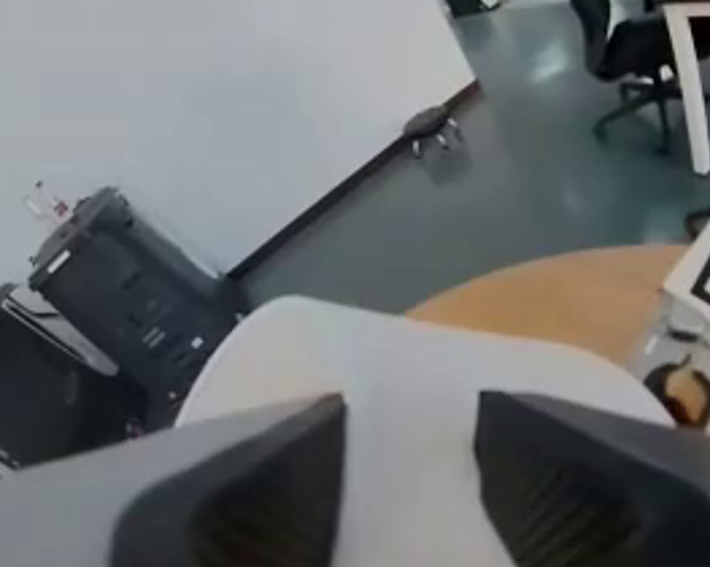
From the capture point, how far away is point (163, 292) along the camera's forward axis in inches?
71.51

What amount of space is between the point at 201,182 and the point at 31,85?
3.438 feet

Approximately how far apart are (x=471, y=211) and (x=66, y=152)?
209.7 centimetres

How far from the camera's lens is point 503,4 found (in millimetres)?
3971

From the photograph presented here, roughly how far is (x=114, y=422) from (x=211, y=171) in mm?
1395

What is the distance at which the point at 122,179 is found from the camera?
2028 mm

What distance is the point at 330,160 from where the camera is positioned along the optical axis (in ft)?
8.080

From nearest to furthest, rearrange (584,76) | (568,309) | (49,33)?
(568,309), (49,33), (584,76)

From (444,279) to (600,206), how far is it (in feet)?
2.288

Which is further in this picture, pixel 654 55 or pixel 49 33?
pixel 49 33

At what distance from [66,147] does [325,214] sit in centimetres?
153.3

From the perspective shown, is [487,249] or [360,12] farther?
[360,12]

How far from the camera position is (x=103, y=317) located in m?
1.736

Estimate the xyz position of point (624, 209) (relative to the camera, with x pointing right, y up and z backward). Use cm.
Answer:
(101.4, 24.8, -132.0)

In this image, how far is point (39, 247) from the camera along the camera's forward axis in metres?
1.832

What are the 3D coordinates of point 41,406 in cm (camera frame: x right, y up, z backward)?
(-123.9, -53.1, -145.2)

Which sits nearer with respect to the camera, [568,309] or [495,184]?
[568,309]

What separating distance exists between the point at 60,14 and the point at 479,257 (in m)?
2.350

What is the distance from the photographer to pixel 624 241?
48.97 inches

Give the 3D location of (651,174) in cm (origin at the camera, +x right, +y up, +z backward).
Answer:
(117.7, 39.5, -132.6)

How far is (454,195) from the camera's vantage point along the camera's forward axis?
1976mm

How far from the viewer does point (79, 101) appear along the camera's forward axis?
177.2 centimetres

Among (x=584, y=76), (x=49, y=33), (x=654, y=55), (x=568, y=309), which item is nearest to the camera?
(x=568, y=309)
